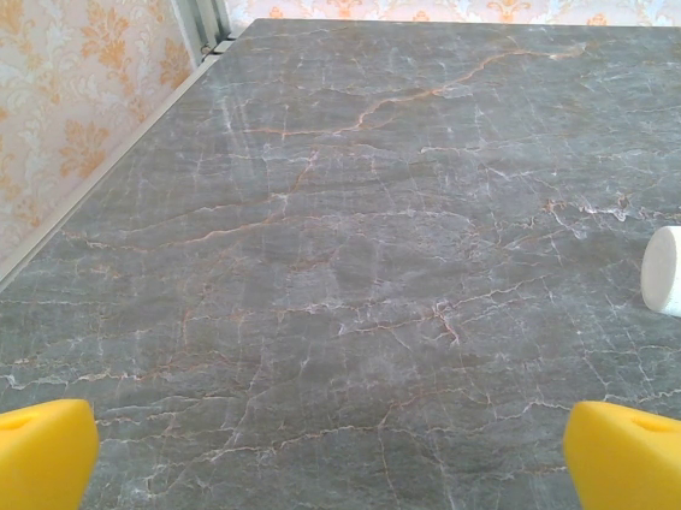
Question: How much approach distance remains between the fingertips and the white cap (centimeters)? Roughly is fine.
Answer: 8

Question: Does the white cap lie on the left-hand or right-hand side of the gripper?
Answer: right

